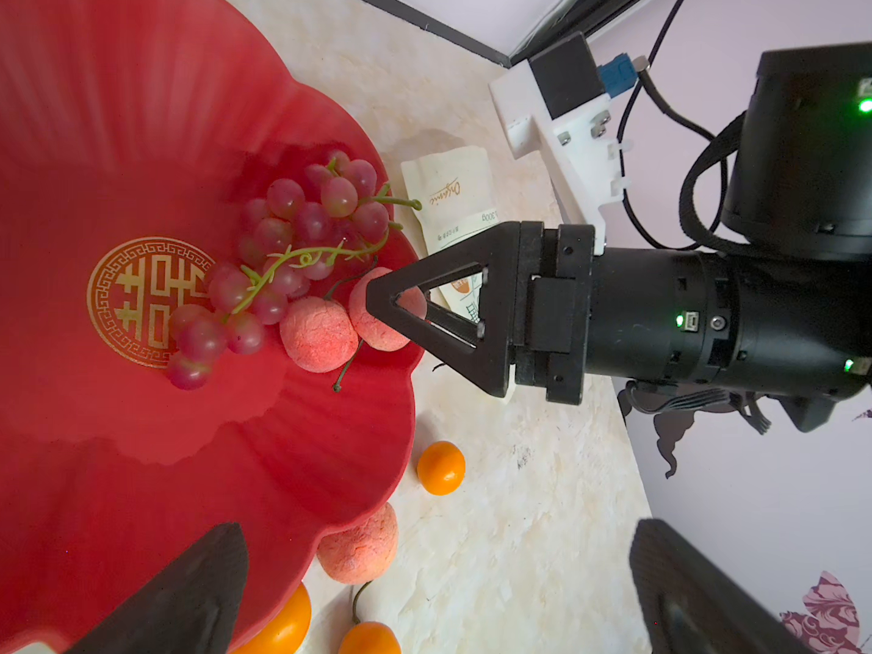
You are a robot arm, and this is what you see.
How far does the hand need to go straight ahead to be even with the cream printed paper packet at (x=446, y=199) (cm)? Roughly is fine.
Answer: 29 cm
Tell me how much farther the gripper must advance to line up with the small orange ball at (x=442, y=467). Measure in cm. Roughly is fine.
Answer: 14 cm
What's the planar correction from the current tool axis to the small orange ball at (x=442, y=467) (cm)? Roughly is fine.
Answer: 1 cm right, 12 cm down
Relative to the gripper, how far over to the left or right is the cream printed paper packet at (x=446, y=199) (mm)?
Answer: 14 mm right
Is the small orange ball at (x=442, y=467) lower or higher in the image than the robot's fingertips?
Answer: higher
